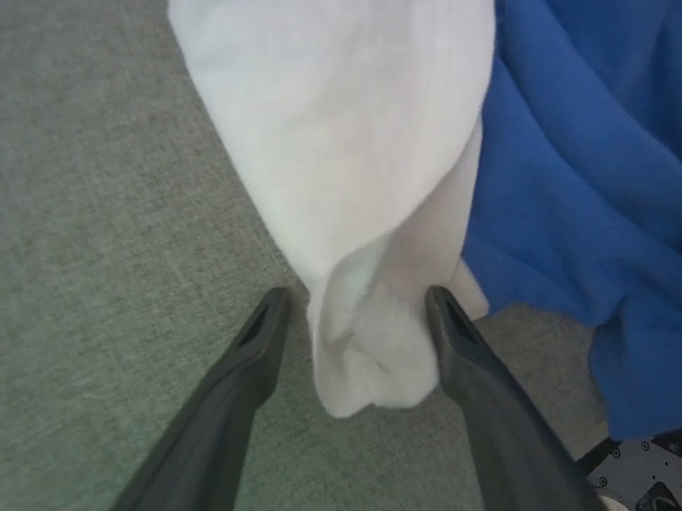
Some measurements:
Input: I want to know how far the point at <354, 396> is from the camera. In inches, please. Just the number.
Output: 4
Input: I need to know: is the point at <442, 287> nearer the camera than the point at <584, 421> is? (Y/N)
Output: Y
Input: i need the depth for the point at <268, 265>
In inches, please. Just the number.
Output: 4
Input: Now find how far the point at <584, 421> is from the point at <31, 211>. In inches, please. Just the number.
Output: 8
Input: Distance of the point at <225, 74> from camera < 2.3 in? (Y/N)
Output: N
Input: How far is the point at <139, 52> from the point at <354, 396>? In inches, please. Just the number.
Output: 5
Input: i need the depth for the point at <139, 52>
In inches, please. Just the number.
Output: 5
